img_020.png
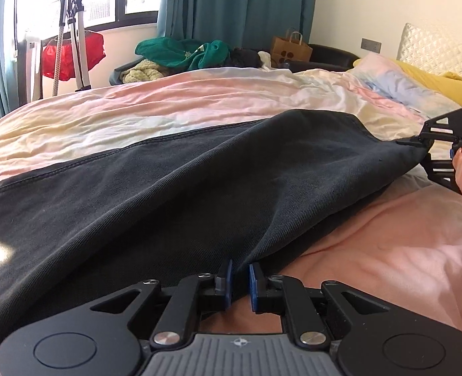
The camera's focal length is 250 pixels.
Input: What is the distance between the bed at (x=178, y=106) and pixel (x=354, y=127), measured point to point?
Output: Estimated: 34.4 centimeters.
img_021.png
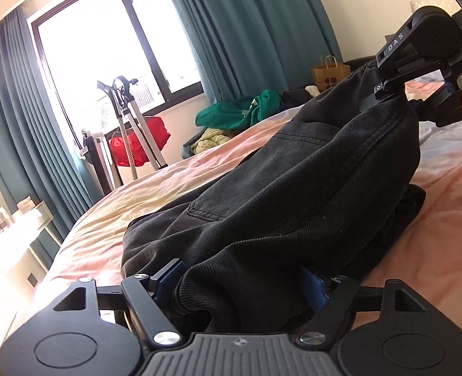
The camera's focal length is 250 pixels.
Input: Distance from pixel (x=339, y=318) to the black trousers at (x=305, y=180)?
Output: Roughly 9.9 centimeters in a straight line.
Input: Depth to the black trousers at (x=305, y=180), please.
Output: About 15.3 centimeters.
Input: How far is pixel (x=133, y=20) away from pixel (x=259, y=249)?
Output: Roughly 226.7 centimeters in a straight line.
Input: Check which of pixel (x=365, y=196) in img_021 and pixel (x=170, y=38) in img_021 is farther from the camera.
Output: Probably pixel (x=170, y=38) in img_021.
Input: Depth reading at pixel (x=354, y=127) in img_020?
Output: Estimated at 40.3 centimeters.
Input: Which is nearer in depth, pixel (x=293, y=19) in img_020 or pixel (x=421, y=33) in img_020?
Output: Pixel (x=421, y=33) in img_020 is in front.
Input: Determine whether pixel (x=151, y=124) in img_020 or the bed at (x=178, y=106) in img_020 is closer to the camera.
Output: Pixel (x=151, y=124) in img_020 is nearer.
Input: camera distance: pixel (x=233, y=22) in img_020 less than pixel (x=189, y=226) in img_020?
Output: no
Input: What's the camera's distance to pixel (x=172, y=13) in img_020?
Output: Looks like 135.0 centimeters.
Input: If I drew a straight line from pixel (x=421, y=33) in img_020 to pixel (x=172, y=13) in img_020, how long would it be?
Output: About 158.8 centimeters apart.
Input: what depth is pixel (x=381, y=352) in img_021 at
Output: Its depth is about 4.5 centimeters.
